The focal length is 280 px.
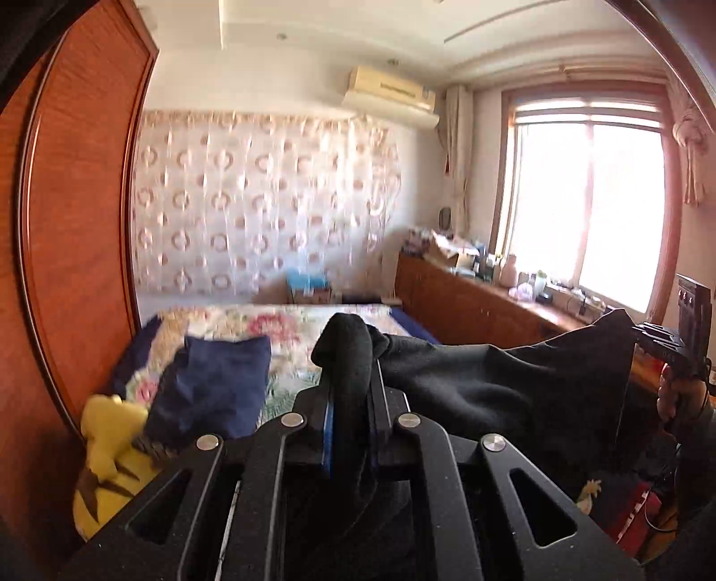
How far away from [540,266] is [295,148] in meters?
1.996

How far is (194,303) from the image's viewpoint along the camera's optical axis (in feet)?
6.443

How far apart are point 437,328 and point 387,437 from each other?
2091mm

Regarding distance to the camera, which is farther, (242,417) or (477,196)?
(477,196)

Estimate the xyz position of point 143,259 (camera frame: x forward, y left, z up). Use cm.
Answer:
(168.5, 161.3, 31.7)

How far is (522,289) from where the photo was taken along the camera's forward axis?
149.4 cm

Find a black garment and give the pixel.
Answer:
[501,380]

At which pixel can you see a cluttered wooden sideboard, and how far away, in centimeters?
[483, 304], 164.0 centimeters

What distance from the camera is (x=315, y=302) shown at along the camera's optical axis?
81.88 inches

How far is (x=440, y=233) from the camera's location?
229.7 cm

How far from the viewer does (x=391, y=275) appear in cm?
249.7

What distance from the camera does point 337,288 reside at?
92.02 inches

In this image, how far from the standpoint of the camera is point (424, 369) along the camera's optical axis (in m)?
0.142

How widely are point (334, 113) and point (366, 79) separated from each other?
1.314 feet

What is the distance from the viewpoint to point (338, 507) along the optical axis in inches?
3.00

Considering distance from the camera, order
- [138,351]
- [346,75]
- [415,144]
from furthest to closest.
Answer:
1. [415,144]
2. [346,75]
3. [138,351]

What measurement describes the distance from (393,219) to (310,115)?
1.130 m

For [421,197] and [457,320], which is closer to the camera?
[457,320]

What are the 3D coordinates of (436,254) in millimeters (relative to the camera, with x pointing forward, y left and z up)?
(2066, -655, 360)

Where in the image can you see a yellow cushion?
[108,451]
